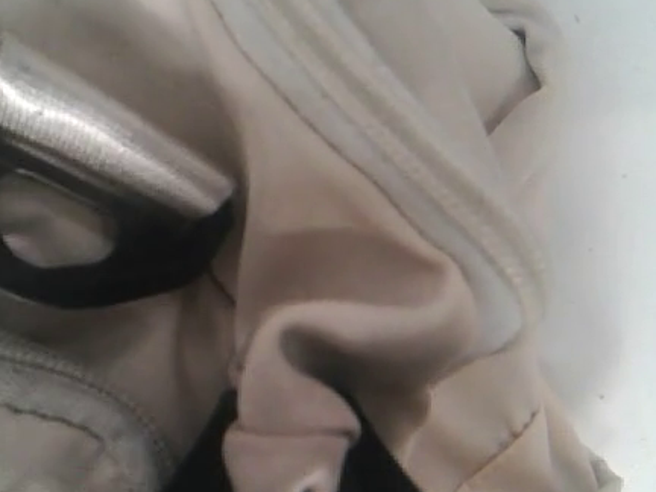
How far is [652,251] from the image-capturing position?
195mm

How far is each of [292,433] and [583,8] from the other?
0.136 m

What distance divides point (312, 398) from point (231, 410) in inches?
0.46

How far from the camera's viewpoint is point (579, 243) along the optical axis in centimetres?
19.7

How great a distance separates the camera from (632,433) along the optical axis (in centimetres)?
20.5

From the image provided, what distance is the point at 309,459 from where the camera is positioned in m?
0.093

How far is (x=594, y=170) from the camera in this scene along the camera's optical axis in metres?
0.194

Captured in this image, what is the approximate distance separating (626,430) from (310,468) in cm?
14.1

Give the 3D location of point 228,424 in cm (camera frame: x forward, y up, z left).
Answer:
(10.1, -2.4, 1.3)

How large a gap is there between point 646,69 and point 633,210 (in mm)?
34

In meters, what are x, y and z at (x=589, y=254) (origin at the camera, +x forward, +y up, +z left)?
(0.197, -0.002, -0.067)

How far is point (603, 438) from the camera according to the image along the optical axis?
20.6 centimetres

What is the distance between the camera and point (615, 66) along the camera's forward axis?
0.188 m

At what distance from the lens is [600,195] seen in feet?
0.639

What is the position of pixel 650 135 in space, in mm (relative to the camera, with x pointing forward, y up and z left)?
(190, 27, -78)

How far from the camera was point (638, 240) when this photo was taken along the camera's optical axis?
0.642 ft
